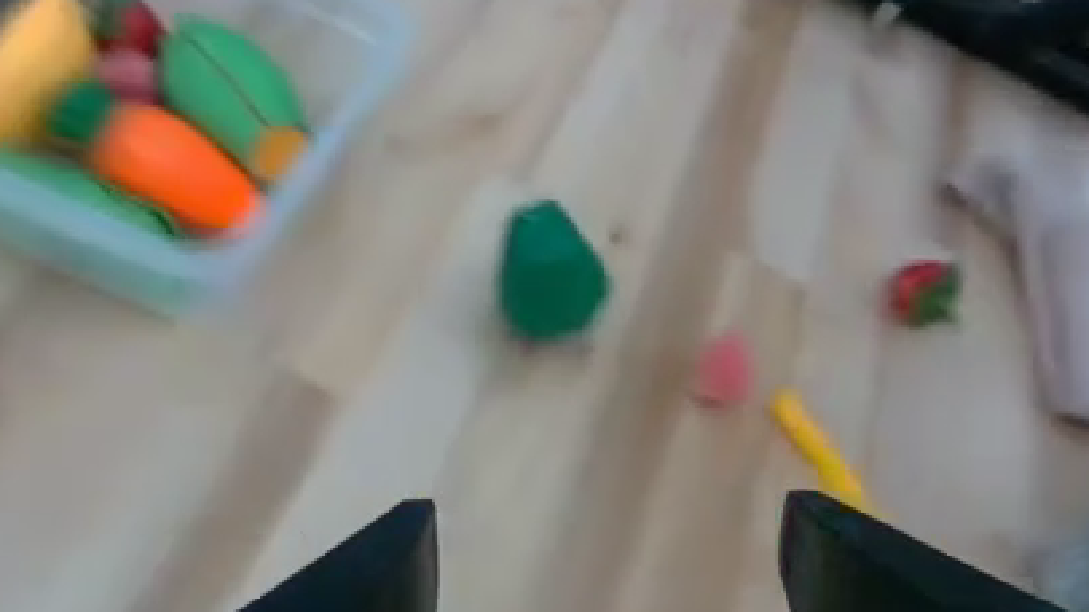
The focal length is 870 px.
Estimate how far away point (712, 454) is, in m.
0.385
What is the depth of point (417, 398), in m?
0.357
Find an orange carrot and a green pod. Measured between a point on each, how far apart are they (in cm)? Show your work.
Orange carrot: at (151, 154), depth ≈ 33.8 cm
Green pod: at (229, 89), depth ≈ 35.1 cm
Offset across the image ≈ 3.9 cm
Depth offset = 35.1 - 33.8 = 1.3 cm
Total distance = √(offset across the image² + depth offset²) = √(3.9² + 1.3²) = 4.1 cm
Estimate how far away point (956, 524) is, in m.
0.404
